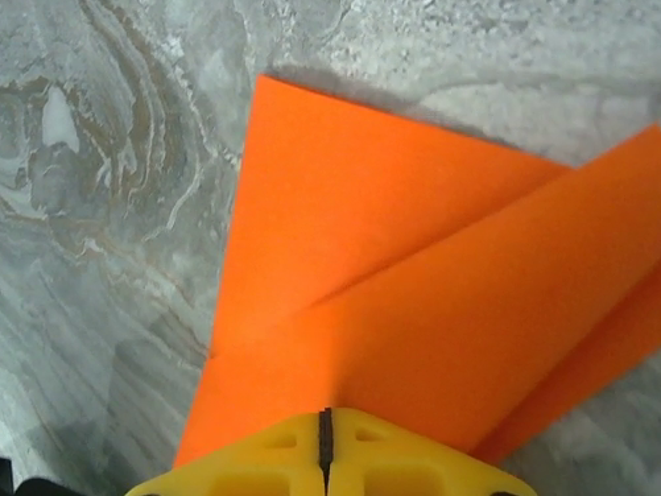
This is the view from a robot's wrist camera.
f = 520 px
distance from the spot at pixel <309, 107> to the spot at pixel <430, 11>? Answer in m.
0.025
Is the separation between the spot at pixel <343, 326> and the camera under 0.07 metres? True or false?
false
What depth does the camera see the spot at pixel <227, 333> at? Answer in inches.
4.3
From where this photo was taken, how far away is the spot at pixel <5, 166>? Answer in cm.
17.3
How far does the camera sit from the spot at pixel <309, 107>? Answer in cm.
8.8
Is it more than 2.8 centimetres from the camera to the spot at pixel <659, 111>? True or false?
true
